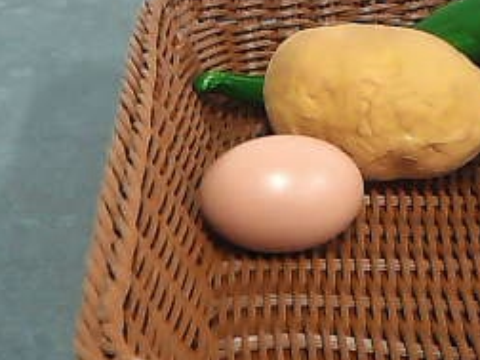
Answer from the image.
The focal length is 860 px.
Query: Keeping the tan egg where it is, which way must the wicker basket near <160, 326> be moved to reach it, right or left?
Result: right
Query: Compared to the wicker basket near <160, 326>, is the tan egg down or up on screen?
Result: up
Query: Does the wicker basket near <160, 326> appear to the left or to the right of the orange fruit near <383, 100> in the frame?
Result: left
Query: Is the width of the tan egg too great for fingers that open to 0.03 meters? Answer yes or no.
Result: yes
